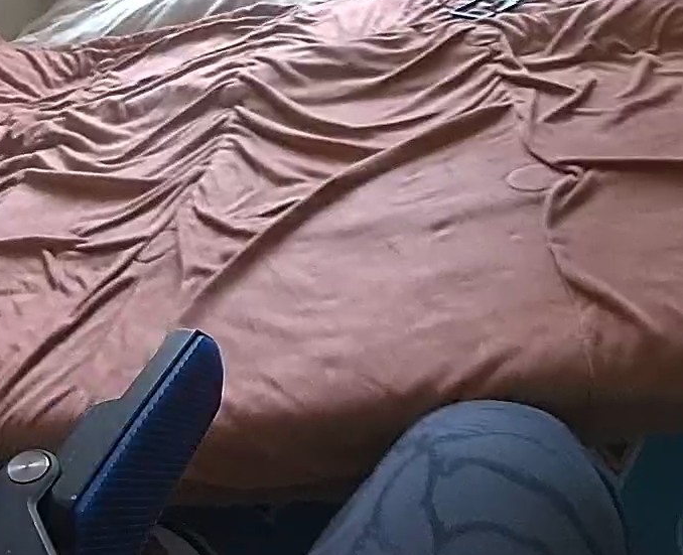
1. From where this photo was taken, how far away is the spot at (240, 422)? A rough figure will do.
35 centimetres
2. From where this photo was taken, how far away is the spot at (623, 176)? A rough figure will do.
40 centimetres
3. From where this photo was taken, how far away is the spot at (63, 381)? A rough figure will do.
41 centimetres
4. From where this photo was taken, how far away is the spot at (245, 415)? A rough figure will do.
35 centimetres
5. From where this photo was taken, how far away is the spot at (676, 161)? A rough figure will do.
38 centimetres
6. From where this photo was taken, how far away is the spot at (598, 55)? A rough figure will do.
57 centimetres
